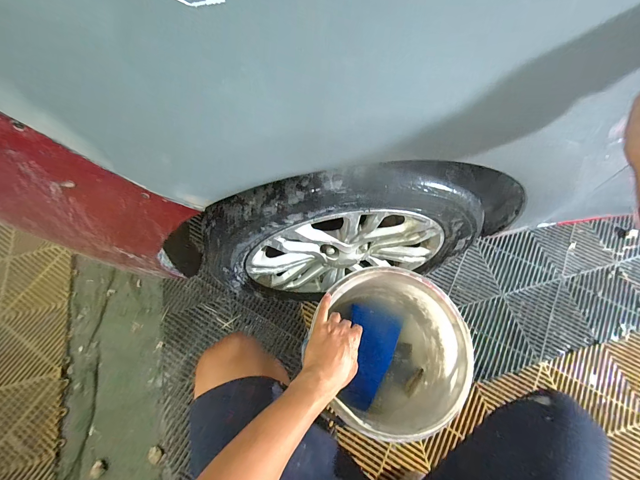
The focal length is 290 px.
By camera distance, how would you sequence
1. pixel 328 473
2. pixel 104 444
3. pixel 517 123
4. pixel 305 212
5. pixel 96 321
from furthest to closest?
pixel 96 321, pixel 104 444, pixel 328 473, pixel 305 212, pixel 517 123

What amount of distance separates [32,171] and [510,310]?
1.063m

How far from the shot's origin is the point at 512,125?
0.296 meters

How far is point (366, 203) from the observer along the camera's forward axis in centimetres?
41.4

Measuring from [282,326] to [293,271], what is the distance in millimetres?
246

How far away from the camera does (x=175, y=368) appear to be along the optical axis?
0.783 metres

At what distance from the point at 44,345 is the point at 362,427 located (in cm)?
92.1

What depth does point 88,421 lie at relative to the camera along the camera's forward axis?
764mm

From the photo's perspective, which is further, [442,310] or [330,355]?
[442,310]

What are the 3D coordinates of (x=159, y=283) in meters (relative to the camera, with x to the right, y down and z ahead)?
(-0.489, 0.132, 0.897)

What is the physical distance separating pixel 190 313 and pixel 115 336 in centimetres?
22.3

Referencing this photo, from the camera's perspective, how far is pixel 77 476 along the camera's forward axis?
71.2 cm

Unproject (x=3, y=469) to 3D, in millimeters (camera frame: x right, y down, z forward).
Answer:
(-762, 553, 712)

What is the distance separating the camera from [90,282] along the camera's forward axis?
91.5 centimetres

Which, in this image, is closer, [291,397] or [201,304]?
[291,397]

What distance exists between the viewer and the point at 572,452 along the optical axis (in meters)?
0.427

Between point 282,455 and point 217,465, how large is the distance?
79mm

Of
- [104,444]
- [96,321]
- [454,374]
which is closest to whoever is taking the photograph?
[454,374]

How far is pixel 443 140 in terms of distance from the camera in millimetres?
309

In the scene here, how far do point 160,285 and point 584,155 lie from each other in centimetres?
99.5

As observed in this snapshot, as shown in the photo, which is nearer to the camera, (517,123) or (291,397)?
(517,123)

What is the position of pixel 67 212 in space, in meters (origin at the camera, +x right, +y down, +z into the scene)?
(-0.304, -0.033, 0.356)

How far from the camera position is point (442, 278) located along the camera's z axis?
910 millimetres
